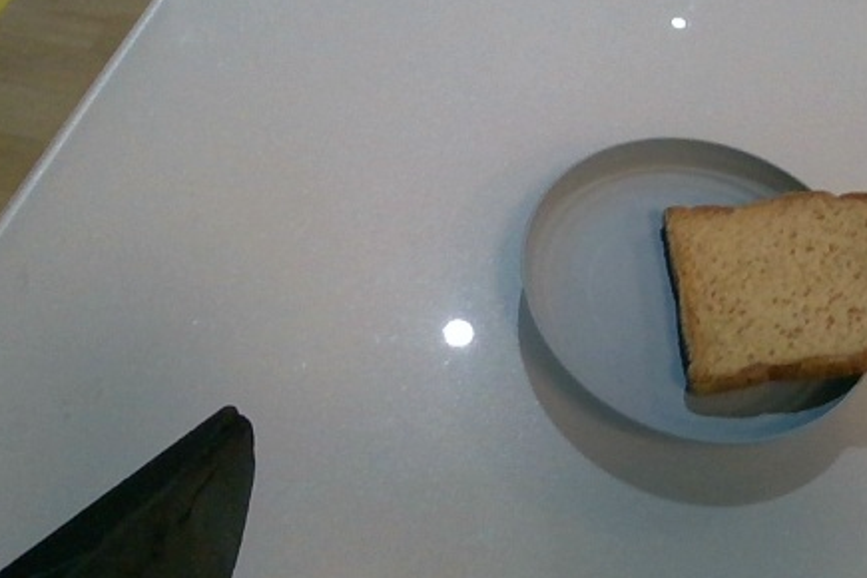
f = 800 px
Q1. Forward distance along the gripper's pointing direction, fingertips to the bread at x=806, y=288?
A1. The bread at x=806, y=288: 29.1 cm.

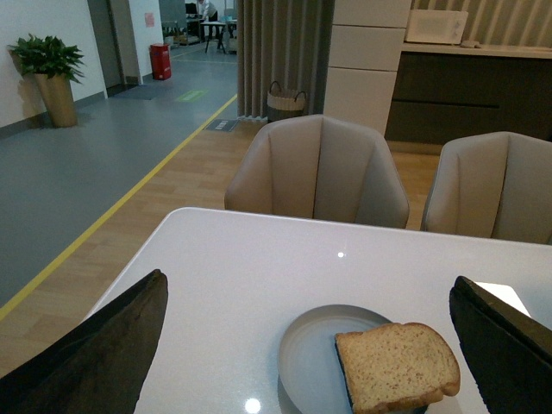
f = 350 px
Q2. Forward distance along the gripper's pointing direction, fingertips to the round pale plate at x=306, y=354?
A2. The round pale plate at x=306, y=354: 24.1 cm.

